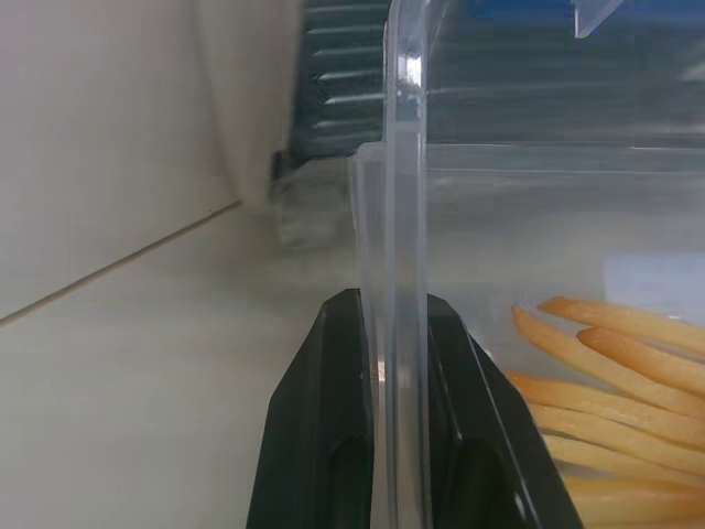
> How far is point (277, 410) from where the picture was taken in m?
0.064 meters
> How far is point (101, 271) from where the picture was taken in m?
0.179 meters
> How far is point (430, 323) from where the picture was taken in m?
0.075 meters
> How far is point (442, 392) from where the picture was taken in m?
0.064 meters
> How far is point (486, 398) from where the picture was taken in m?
0.063 meters
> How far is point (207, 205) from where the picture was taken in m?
0.191 meters
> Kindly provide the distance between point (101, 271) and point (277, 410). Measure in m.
0.149 meters
